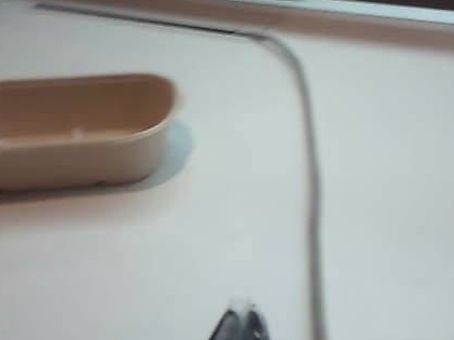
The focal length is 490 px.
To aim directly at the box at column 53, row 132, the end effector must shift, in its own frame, down.
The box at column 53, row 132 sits 38.5cm from the gripper's fingertips.
